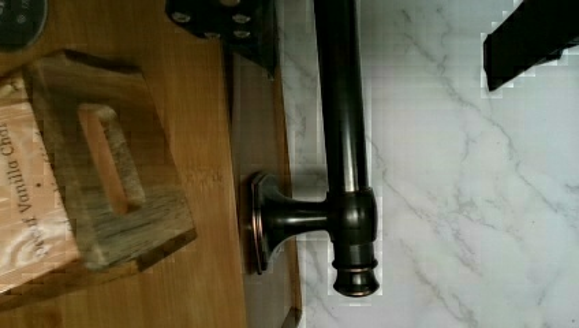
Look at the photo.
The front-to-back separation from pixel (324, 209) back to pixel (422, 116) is 0.063 metres.
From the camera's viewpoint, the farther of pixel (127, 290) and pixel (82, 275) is pixel (127, 290).
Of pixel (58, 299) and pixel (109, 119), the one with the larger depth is pixel (58, 299).
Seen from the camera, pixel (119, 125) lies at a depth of 0.159 metres.
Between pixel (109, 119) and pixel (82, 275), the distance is 0.056 metres.
